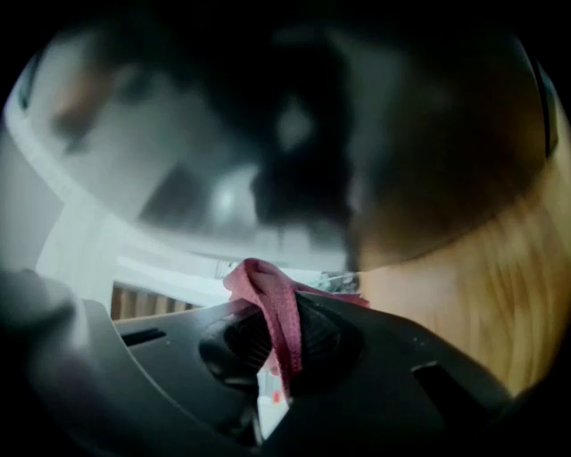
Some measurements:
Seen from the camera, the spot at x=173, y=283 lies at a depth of 85.4 cm.
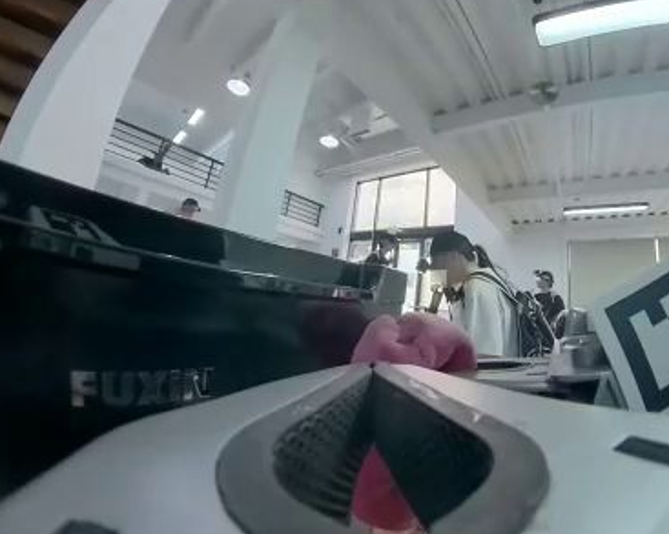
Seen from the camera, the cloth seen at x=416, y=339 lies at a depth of 17.2 cm.
